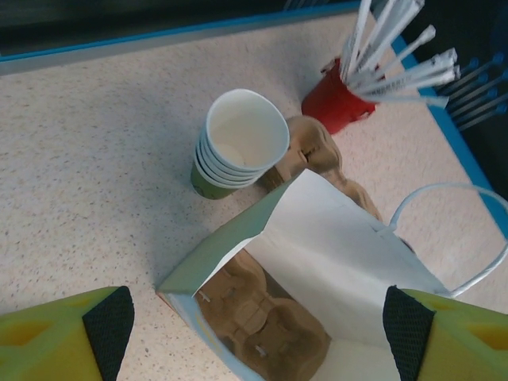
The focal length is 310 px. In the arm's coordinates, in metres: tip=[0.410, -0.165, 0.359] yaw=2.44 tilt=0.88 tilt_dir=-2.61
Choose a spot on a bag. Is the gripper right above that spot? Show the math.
Bag: at (333, 247)
Going straight down, the gripper lands at: (160, 300)
Gap right in the picture: about 0.120 m
Gap up in the picture: about 0.044 m
Picture right, in the arm's axes = (cos(yaw), sin(yaw)) = (cos(2.44), sin(2.44)) = (-0.764, 0.645)
Picture up, in the arm's axes = (-sin(yaw), cos(yaw)) = (-0.645, -0.764)
Move = gap right * picture right + gap up * picture up = 0.120 * (-0.764, 0.645) + 0.044 * (-0.645, -0.764) = (-0.120, 0.044) m
Target = tip + move = (0.410, -0.165) + (-0.120, 0.044) = (0.290, -0.121) m
Distance to move = sqrt((-0.120)^2 + 0.044^2) = 0.128 m
Lined up (within 0.02 m)? 0.128 >= 0.02, so no
